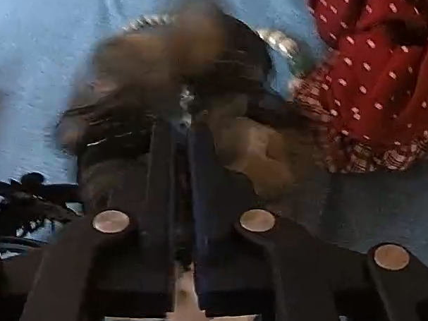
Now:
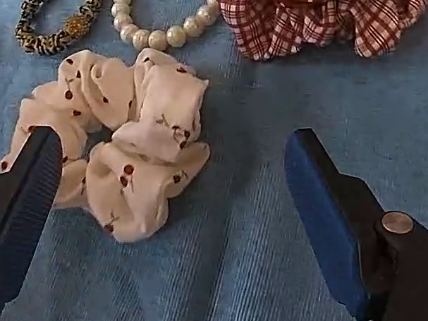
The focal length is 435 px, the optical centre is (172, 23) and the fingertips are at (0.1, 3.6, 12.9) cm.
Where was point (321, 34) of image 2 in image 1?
[403, 162]
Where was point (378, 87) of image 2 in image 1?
out of view
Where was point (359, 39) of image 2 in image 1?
out of view
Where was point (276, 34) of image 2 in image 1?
[355, 154]
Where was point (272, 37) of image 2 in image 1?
[351, 156]
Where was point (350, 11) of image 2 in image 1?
out of view
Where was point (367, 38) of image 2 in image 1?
out of view
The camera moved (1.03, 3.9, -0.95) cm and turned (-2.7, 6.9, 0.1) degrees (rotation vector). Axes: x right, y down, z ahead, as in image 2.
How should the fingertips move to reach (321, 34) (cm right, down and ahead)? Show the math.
Match in image 1: (403, 162)
Lens distortion: too large to triangulate
Depth by eye ~ 15.4 cm
Right of the camera ~ 5.5 cm
Down from the camera ~ 0.4 cm
Offset = (right, down, depth) - fingertips = (5.5, 0.4, 15.4) - (0.1, 3.6, 12.9) = (5.4, -3.2, 2.5) cm
Between the fingers? no
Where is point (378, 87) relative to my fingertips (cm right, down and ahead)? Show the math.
Match in image 1: out of view, so can't triangulate
Depth by eye ~ 15.5 cm
Right of the camera ~ 8.0 cm
Down from the camera ~ 2.5 cm
Offset = (right, down, depth) - fingertips = (8.0, 2.5, 15.5) - (0.1, 3.6, 12.9) = (7.9, -1.1, 2.6) cm
Between the fingers? no
